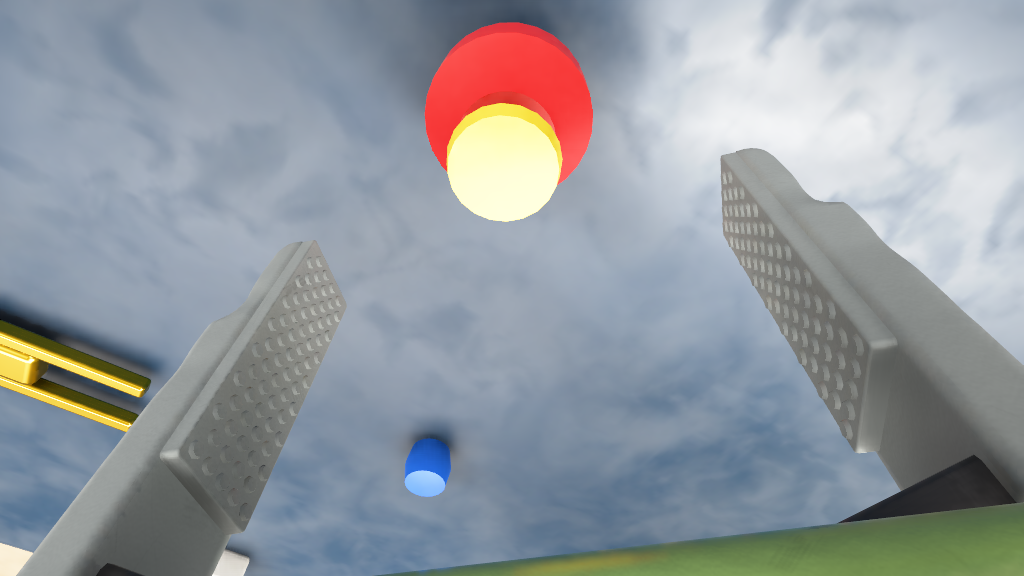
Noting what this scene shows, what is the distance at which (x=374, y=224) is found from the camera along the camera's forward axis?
0.226m

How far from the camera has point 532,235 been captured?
0.226 meters

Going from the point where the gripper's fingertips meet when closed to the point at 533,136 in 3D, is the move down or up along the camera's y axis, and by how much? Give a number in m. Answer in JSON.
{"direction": "up", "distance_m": 0.021}

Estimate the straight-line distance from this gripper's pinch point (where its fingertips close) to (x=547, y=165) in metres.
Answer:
0.022

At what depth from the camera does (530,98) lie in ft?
0.469

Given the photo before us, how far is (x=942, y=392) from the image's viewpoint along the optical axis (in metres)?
0.066

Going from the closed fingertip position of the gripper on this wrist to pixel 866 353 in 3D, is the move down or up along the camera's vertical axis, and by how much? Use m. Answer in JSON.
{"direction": "down", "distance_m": 0.022}

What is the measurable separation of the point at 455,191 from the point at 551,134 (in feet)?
0.086

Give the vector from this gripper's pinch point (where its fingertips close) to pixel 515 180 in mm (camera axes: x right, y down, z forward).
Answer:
(0, -12, -12)

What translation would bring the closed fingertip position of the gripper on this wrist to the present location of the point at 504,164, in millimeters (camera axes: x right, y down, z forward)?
(-3, -15, -14)

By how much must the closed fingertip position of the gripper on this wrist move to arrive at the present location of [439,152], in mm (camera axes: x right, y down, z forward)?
(-22, -26, 19)

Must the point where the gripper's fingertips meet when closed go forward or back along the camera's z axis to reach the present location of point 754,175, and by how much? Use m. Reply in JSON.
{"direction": "back", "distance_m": 0.026}

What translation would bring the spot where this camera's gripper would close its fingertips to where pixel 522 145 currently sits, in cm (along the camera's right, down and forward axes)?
(0.1, -1.9, -1.7)

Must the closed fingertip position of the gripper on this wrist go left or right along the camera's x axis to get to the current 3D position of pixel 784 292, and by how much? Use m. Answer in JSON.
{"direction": "right", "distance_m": 0.048}

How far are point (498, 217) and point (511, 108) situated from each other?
26mm

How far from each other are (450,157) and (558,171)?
0.082 ft

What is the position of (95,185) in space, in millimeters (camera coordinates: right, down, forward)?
(-161, -40, 220)

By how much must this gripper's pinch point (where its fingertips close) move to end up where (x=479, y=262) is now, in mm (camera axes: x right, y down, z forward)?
(-15, 3, 88)

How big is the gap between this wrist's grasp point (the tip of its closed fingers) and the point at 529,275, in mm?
91

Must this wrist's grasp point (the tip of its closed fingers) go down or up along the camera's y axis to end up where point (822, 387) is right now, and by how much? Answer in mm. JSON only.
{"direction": "down", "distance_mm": 29}
